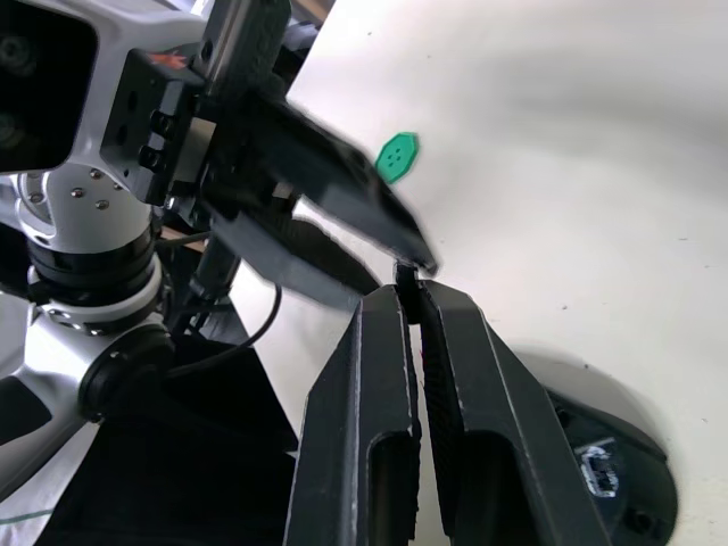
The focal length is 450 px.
Q1. i need the depth for the spot at pixel (x=361, y=188)
A1. From the viewpoint of this photo, the spot at pixel (x=361, y=188) is 4.3 inches away.

Q2. Which would the camera see as farther away: the spot at pixel (x=370, y=211) or the spot at pixel (x=579, y=398)?
A2. Comparing how far the spot at pixel (x=370, y=211) and the spot at pixel (x=579, y=398) are from the camera, the farther is the spot at pixel (x=579, y=398).

Q3. I need the actual distance from the spot at pixel (x=479, y=24) to the spot at pixel (x=91, y=370), not the on-screen one.
A3. The distance of the spot at pixel (x=479, y=24) from the spot at pixel (x=91, y=370) is about 15.0 inches.

Q4. The spot at pixel (x=91, y=370) and the spot at pixel (x=479, y=24): which of them is farther from the lens?
A4. In terms of distance to the camera, between the spot at pixel (x=91, y=370) and the spot at pixel (x=479, y=24) the larger belongs to the spot at pixel (x=479, y=24).

